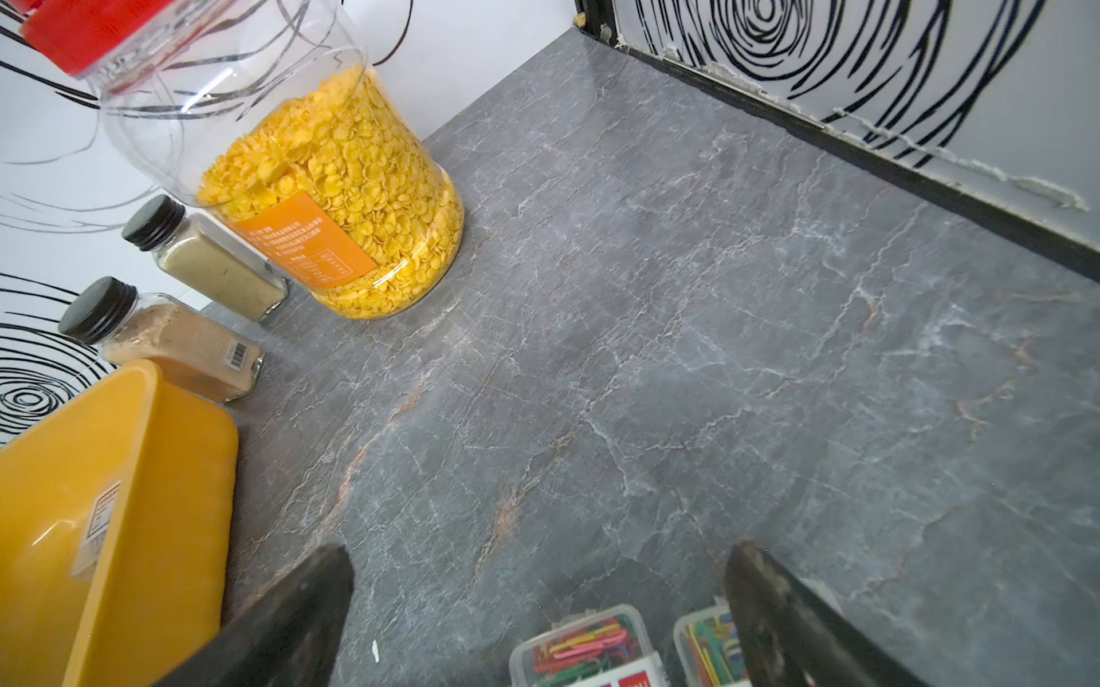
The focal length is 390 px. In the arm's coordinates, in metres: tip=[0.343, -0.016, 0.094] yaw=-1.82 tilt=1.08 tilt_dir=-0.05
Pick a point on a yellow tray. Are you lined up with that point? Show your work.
Yellow tray: pixel (101, 623)
Spot straight below the gripper: (610, 584)
Offset right in the picture ≈ -0.208 m
Offset up in the picture ≈ -0.016 m
Picture right, in the arm's axes = (cos(yaw), sin(yaw)) = (cos(-1.82), sin(-1.82)) = (-0.247, -0.969)
Picture up, in the arm's axes = (-sin(yaw), cos(yaw)) = (0.969, -0.247)
Move = offset right * picture right + offset up * picture up = -0.208 * (-0.247, -0.969) + (-0.016) * (0.969, -0.247) = (0.036, 0.206) m
New position = tip + move = (0.343, -0.016) + (0.036, 0.206) = (0.379, 0.190) m
Distance to move = sqrt(0.036^2 + 0.206^2) = 0.209 m
Lined up (within 0.02 m)? 0.209 >= 0.02, so no
